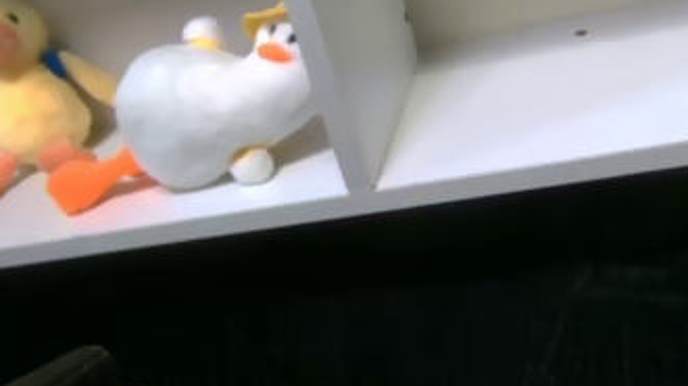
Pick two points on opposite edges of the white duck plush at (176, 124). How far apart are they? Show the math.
Real size ≈ 7.6 cm
Edges: (163, 46), (187, 188)
Size in pixels = √((187 - 163)² + (188 - 46)²) = 144 px
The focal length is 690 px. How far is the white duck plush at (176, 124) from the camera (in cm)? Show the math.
Depth = focal length · real size / size in pixels = 690 · 7.6 / 144 = 36.4 cm
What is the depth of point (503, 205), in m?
0.42
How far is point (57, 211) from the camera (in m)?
0.39
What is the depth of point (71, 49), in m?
0.46
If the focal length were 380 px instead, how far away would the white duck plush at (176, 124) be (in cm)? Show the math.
Depth = focal length · real size / size in pixels = 380 · 7.6 / 144 = 20.1 cm
